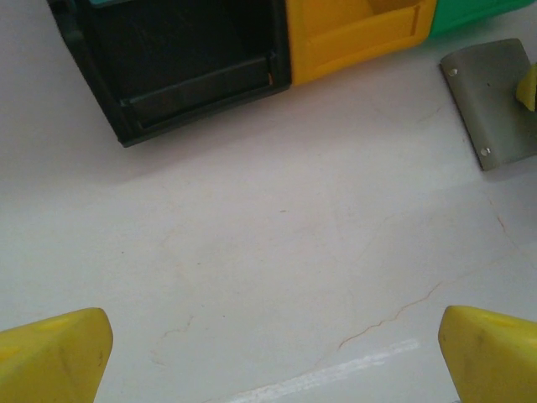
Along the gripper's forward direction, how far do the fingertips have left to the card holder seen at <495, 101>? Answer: The card holder seen at <495, 101>: 8.3 in.
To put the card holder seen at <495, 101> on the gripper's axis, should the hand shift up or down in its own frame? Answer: Shift up.
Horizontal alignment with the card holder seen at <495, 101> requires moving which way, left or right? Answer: Should be right.
